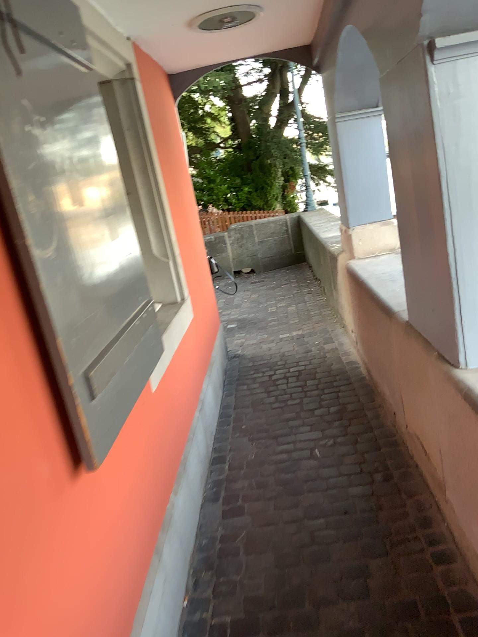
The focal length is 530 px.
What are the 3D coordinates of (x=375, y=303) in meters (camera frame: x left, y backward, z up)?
(-0.70, -2.71, 0.07)

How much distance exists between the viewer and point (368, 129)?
3471 mm

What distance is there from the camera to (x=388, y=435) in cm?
272

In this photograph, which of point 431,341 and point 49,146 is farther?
point 431,341

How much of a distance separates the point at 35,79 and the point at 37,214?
39cm

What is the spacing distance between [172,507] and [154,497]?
0.18 metres

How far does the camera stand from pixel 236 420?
3.22 meters

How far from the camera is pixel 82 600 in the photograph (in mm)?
1195

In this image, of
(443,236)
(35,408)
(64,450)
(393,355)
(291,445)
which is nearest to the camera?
(35,408)

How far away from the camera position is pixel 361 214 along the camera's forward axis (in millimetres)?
3691

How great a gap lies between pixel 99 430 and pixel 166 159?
7.79ft

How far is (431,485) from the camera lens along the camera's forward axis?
214 cm

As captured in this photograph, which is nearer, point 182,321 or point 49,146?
point 49,146

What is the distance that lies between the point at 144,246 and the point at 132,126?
783 millimetres

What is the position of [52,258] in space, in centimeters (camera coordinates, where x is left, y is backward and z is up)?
(43, -122, 13)

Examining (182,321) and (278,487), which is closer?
(278,487)

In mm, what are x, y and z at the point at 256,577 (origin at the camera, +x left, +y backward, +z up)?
(-61, -1946, -957)

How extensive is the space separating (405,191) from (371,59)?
162 centimetres

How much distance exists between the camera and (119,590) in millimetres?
1418

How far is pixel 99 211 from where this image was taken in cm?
163

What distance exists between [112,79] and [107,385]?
5.83 ft

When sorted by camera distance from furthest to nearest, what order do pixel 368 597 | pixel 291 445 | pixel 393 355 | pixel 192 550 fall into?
pixel 291 445 > pixel 393 355 > pixel 192 550 > pixel 368 597

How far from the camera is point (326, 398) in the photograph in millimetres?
3268
